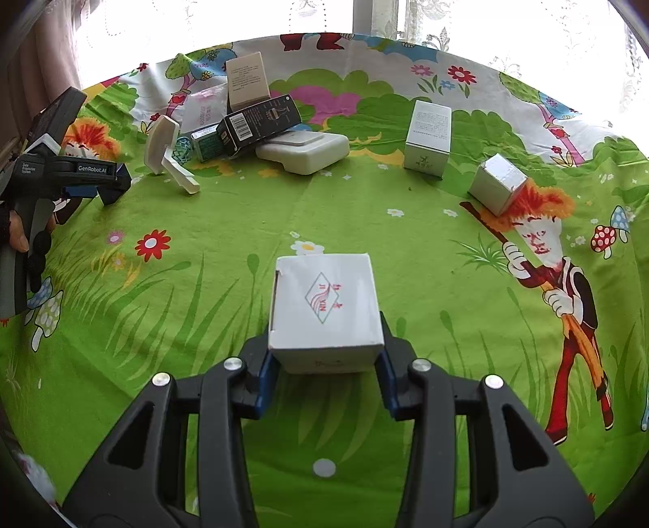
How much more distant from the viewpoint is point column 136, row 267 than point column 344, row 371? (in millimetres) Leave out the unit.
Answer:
46
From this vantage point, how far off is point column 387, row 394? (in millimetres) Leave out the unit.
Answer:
73
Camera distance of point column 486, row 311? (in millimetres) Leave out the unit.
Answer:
131
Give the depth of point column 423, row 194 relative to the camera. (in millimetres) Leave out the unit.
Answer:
205
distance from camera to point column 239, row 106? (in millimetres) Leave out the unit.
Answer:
251
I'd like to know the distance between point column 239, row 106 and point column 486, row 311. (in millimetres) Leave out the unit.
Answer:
320
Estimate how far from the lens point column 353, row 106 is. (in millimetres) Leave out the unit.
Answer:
280
